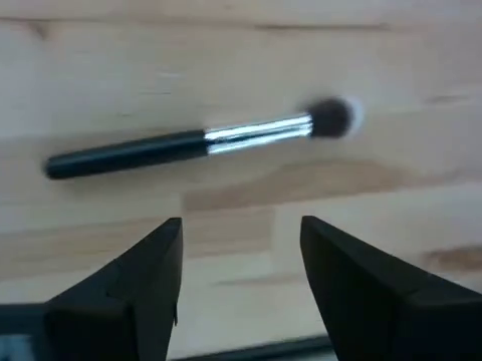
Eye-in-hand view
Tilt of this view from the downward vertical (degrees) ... 28°
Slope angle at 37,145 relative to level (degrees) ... 0°
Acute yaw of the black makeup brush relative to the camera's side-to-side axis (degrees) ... 3°
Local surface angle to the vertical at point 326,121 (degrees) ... 90°
